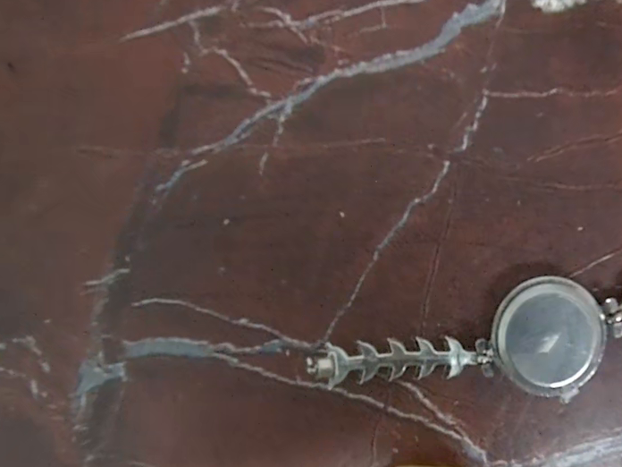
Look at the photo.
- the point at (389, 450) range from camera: 143 millimeters
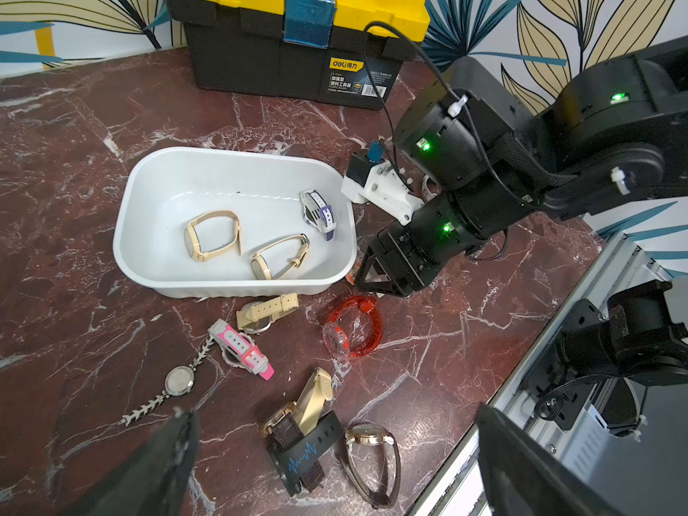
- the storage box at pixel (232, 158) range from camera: 349 millimeters
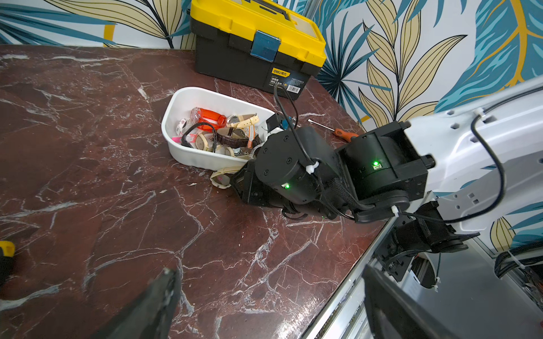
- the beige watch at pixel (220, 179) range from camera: 378 millimeters
